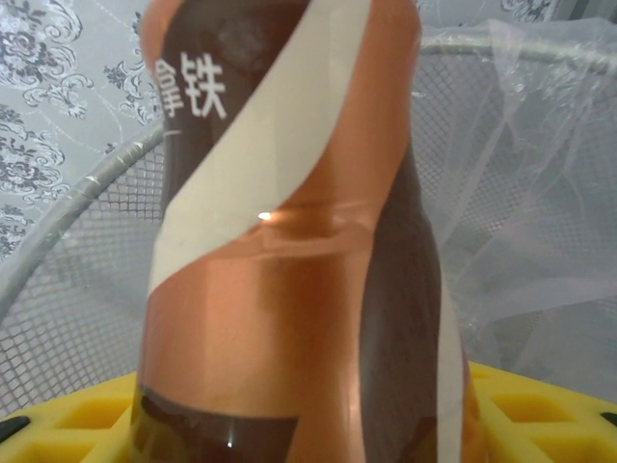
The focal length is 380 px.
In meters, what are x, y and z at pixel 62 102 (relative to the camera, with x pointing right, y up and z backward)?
(-0.135, 0.071, -0.204)

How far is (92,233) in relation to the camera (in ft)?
0.436

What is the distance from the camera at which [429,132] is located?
16.7 centimetres

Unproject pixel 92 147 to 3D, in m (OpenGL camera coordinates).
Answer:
(-0.135, 0.053, -0.232)

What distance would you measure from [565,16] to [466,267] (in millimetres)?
175

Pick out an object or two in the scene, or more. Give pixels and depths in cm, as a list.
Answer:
- brown bottle (290,289): 5.0 cm

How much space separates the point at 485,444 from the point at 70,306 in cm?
13.0

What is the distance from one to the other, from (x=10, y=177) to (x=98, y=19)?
0.126 metres

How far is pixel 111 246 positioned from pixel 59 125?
0.408ft

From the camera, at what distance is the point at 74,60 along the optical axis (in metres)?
0.187

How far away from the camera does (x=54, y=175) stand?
0.242 metres

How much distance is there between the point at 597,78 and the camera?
4.85 inches

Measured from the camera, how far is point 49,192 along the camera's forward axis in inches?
9.93

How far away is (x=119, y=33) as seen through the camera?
0.599ft

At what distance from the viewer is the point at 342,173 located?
2.14 inches

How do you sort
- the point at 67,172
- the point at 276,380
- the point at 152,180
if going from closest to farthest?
1. the point at 276,380
2. the point at 152,180
3. the point at 67,172

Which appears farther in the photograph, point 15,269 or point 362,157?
point 15,269

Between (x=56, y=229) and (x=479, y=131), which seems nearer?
(x=56, y=229)
